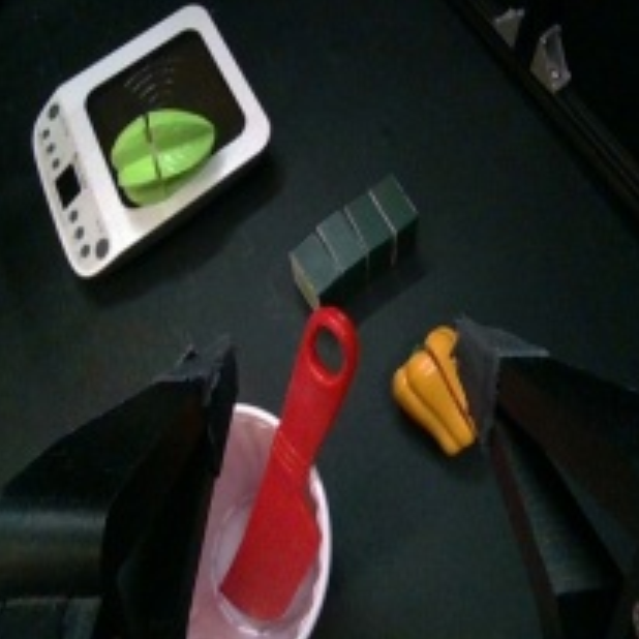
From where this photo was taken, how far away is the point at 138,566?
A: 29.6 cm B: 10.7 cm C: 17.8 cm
B
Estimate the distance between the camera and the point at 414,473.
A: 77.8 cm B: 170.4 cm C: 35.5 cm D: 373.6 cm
C
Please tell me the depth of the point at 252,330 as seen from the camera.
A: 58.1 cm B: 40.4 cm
B
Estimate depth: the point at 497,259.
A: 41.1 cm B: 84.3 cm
A
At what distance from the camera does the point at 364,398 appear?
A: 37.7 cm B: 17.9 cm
A
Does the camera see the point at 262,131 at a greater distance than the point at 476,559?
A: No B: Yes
B
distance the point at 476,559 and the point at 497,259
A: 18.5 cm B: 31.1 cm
A
